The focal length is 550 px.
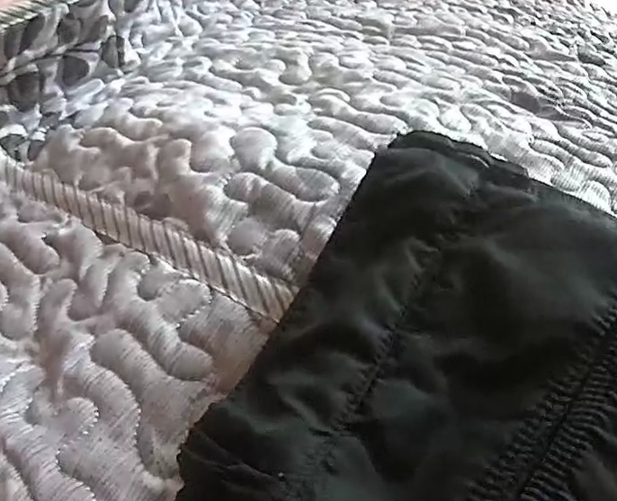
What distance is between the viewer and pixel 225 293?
0.204 meters

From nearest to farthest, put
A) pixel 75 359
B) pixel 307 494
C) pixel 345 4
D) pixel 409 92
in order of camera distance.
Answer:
pixel 307 494 < pixel 75 359 < pixel 409 92 < pixel 345 4

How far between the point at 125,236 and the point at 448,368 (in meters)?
0.153

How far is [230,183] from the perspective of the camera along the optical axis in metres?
0.238

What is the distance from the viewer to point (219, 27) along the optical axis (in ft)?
1.282

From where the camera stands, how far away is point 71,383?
6.96 inches

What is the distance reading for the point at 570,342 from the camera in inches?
5.42

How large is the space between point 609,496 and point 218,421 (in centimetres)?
10.1

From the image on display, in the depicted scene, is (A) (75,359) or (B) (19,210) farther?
(B) (19,210)

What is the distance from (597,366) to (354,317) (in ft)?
0.225

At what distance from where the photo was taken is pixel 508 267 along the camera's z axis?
0.504ft

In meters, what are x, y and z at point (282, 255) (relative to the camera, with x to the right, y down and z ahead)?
(-0.010, 0.002, 0.212)

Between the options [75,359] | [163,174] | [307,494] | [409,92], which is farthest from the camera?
[409,92]

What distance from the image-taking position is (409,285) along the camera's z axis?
0.155 m

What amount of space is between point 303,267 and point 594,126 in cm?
21.7

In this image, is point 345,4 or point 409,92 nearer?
point 409,92

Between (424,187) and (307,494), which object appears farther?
(424,187)

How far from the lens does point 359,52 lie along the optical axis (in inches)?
13.52

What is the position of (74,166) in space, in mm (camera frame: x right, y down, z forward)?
(-121, -47, 265)

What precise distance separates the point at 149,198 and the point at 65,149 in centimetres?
7.6

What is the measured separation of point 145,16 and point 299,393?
1.016 feet

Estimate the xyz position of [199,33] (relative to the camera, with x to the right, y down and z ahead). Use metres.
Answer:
(-0.084, -0.163, 0.382)

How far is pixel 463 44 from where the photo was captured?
369mm
